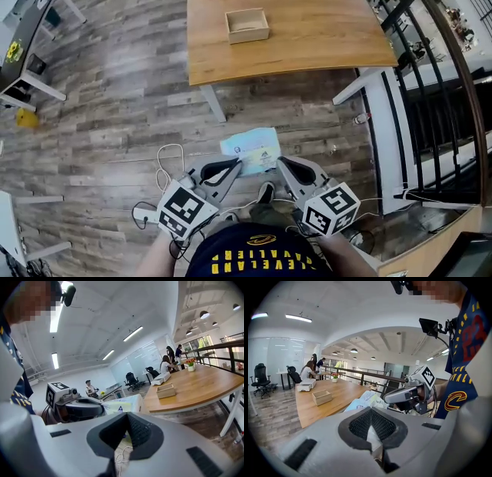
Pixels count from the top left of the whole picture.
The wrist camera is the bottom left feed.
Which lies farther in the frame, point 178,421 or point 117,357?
point 117,357

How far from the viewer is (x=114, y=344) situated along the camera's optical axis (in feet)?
14.013

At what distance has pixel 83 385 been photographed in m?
4.162

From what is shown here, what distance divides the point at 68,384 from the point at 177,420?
532.9 cm

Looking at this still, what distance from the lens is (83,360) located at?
13.884 feet

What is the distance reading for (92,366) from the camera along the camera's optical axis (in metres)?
4.592

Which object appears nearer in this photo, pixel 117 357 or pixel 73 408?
pixel 73 408

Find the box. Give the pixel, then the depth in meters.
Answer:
[165, 391], 0.476 meters

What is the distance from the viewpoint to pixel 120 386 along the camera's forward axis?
277.0 cm

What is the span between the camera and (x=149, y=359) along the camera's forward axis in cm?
371.7

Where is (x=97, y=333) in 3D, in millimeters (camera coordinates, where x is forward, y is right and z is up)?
(2931, -1377, 2485)

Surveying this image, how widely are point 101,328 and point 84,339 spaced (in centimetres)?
114.7

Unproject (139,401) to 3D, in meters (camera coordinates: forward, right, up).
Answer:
(0.119, 0.035, -0.045)

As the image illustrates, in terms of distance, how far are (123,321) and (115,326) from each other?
0.553 metres

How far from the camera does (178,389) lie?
474mm

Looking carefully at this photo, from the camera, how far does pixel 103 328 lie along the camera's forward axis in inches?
110.03

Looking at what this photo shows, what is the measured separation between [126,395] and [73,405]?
3.624 metres

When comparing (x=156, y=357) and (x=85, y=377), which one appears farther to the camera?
(x=85, y=377)
